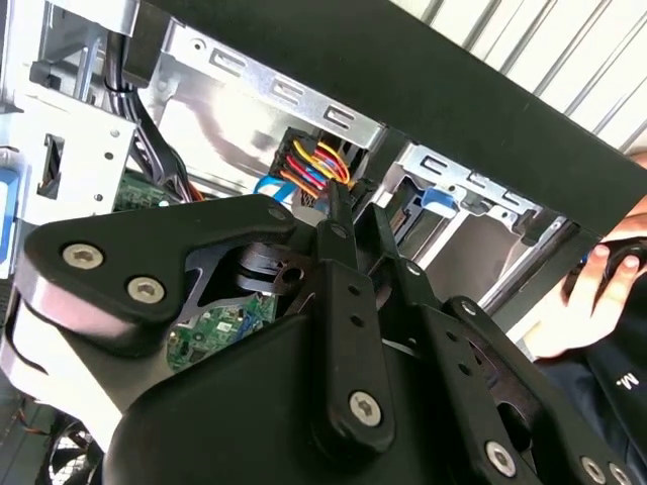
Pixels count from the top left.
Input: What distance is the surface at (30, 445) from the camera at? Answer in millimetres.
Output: 341 mm
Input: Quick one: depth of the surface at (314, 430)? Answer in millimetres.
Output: 66 mm
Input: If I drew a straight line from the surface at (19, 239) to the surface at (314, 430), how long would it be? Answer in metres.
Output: 0.178 m
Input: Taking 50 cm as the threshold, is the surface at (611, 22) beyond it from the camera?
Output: no
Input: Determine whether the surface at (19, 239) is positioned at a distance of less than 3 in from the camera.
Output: no
